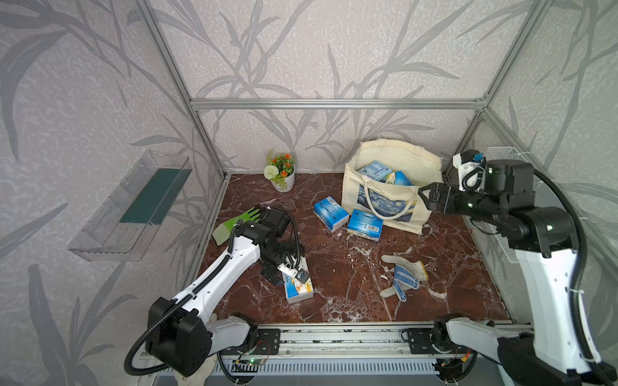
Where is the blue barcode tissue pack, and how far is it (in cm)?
(327, 210), 99.3 cm
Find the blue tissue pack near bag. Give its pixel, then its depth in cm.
(367, 225), 94.6 cm
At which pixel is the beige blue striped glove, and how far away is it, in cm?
(406, 275), 86.0 cm
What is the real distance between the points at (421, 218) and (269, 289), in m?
0.642
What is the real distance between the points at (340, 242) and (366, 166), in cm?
33.7
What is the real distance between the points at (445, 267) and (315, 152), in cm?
76.0
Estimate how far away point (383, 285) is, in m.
0.868
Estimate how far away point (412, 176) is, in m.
1.020
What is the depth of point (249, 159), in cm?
121.1
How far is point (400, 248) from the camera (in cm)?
96.6
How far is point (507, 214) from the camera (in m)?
0.412
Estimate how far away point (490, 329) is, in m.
0.528
